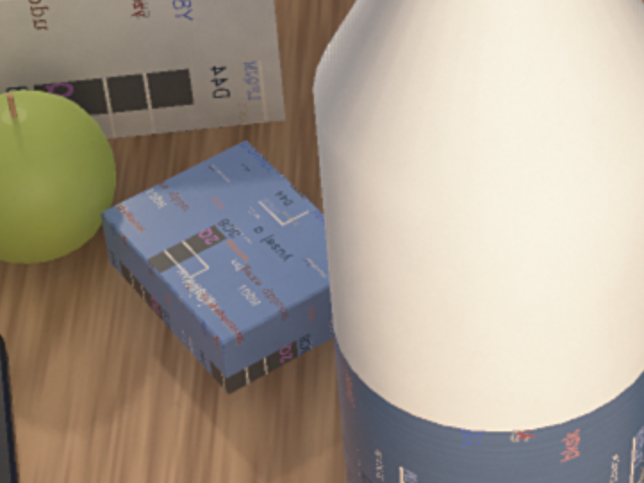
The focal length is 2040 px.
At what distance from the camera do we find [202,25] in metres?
0.804

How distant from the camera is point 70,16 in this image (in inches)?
31.31

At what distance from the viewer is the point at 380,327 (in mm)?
507

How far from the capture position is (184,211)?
0.766 metres

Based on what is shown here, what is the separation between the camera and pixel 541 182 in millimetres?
460

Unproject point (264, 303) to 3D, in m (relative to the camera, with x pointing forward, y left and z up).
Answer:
(0.729, 0.020, -0.022)

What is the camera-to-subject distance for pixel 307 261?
74.3 cm

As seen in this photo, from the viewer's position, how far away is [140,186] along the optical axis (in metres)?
0.820

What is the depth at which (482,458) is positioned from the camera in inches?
20.63

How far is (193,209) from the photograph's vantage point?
0.767 meters
